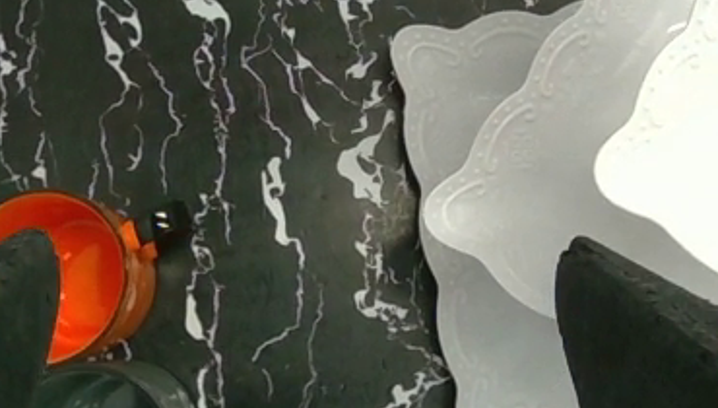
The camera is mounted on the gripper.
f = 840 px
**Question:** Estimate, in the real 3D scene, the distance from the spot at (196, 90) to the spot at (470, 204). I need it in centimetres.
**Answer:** roughly 21.9 cm

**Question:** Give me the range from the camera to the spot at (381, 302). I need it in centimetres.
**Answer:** roughly 49.3 cm

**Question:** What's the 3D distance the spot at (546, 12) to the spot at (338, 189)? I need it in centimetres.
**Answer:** roughly 16.9 cm

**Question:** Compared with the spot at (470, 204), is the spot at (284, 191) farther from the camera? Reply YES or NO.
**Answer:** YES

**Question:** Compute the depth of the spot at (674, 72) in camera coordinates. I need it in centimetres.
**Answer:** roughly 24.2 cm

